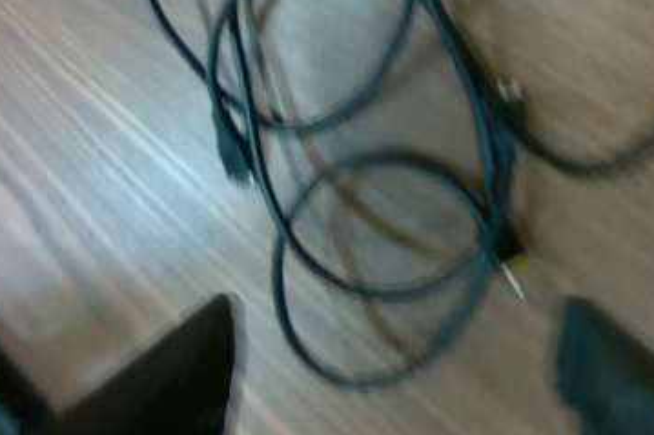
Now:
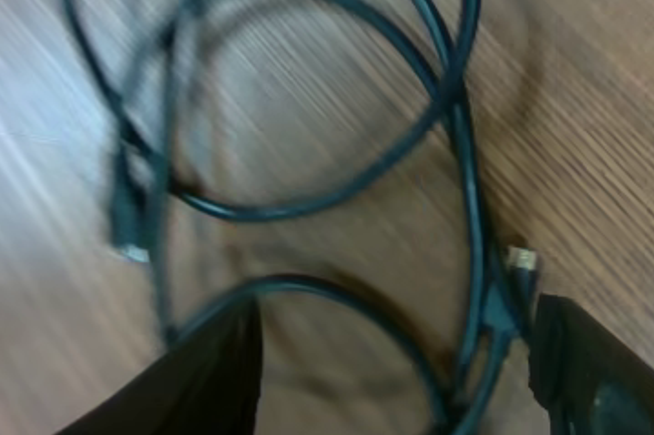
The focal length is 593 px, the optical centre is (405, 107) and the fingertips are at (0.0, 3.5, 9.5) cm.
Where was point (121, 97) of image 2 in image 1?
[209, 71]
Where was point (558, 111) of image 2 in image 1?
out of view
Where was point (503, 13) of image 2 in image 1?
out of view
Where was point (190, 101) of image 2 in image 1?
[258, 61]
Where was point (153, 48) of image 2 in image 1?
[224, 32]
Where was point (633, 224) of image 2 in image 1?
[585, 42]
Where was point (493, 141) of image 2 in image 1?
[469, 15]
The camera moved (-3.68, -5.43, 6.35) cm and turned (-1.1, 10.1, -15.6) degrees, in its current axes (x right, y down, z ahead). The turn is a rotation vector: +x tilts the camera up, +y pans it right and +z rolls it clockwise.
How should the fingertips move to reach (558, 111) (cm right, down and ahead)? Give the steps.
Match in image 1: out of view, so can't triangulate
Depth ≈ 19.4 cm
Right of the camera = (x - centre x) · depth / focal length = (558 - 405) · 19.4 / 593 = 5.0 cm
Down from the camera = (y - centre y) · depth / focal length = (111 - 107) · 19.4 / 593 = 0.1 cm
From the fingertips = (right, down, depth) - fingertips = (5.0, 0.1, 19.4) - (0.0, 3.5, 9.5) = (5.0, -3.4, 9.9) cm
Between the fingers? no
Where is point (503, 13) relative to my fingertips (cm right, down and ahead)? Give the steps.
Match in image 1: out of view, so can't triangulate
Depth ≈ 19.9 cm
Right of the camera = (x - centre x) · depth / focal length = (503 - 405) · 19.9 / 593 = 3.3 cm
Down from the camera = (y - centre y) · depth / focal length = (13 - 107) · 19.9 / 593 = -3.2 cm
From the fingertips = (right, down, depth) - fingertips = (3.3, -3.2, 19.9) - (0.0, 3.5, 9.5) = (3.3, -6.7, 10.4) cm
Between the fingers? no
